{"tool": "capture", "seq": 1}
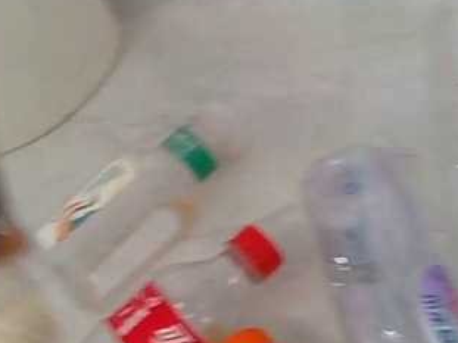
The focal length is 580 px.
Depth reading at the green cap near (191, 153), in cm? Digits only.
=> 38.7
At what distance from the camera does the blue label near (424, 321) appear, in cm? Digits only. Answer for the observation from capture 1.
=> 22.9
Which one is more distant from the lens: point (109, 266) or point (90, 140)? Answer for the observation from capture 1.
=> point (90, 140)
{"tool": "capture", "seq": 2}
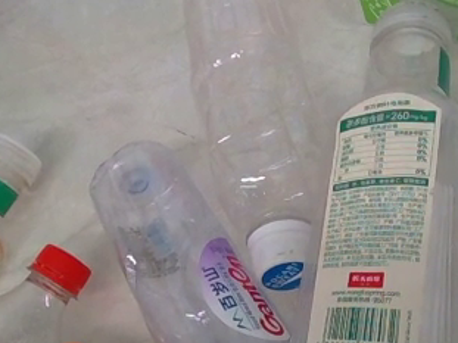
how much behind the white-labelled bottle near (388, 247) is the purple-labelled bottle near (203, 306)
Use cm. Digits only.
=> 3.4
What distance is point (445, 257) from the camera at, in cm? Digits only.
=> 20.3
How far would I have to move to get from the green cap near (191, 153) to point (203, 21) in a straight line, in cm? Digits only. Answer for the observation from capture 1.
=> 24.0
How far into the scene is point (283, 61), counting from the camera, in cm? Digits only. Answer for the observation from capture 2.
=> 31.6
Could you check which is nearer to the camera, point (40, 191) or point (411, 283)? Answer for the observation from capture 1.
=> point (411, 283)
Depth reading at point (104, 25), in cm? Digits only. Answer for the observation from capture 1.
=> 59.7
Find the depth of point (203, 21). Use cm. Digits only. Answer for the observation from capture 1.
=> 58.5
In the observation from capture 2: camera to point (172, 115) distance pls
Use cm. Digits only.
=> 39.9
